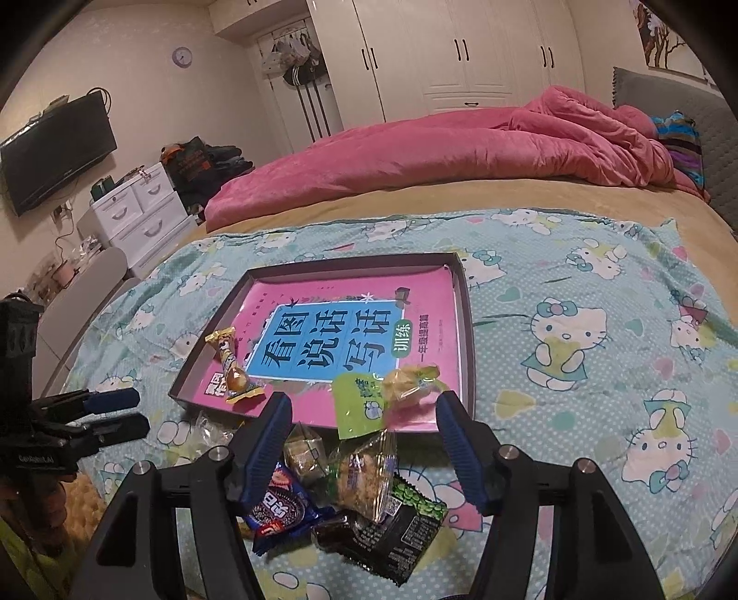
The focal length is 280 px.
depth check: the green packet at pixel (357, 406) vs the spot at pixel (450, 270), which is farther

The spot at pixel (450, 270).

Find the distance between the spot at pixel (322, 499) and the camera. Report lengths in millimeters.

About 174 millimeters.

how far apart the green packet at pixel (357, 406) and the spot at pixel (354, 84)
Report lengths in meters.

About 2.730 meters.

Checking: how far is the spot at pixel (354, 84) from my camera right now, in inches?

About 72.8 inches.

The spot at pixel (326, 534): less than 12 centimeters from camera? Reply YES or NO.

NO.

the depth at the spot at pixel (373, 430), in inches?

About 7.4 inches.

